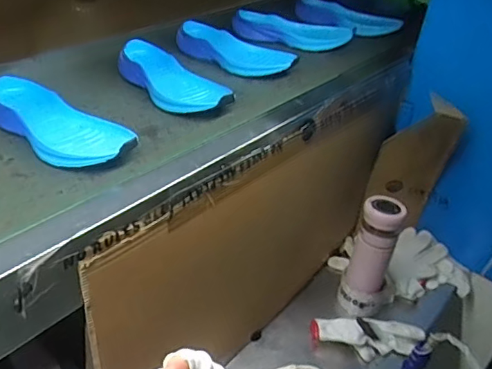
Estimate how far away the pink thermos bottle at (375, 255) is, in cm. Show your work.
Edge pixels: (389, 196), (356, 317)
Actual size ≈ 23.1 cm
Size in pixels = sqrt((389 - 356)^2 + (317 - 196)^2) = 125 px
Focal length ≈ 490 px
Depth = focal length * actual size / size in pixels = 490 * 23.1 / 125 = 90.6 cm
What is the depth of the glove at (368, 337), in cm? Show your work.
Edge pixels: (312, 338), (426, 338)
Actual size ≈ 20.6 cm
Size in pixels = 426 - 312 = 114 px
Depth = focal length * actual size / size in pixels = 490 * 20.6 / 114 = 88.5 cm
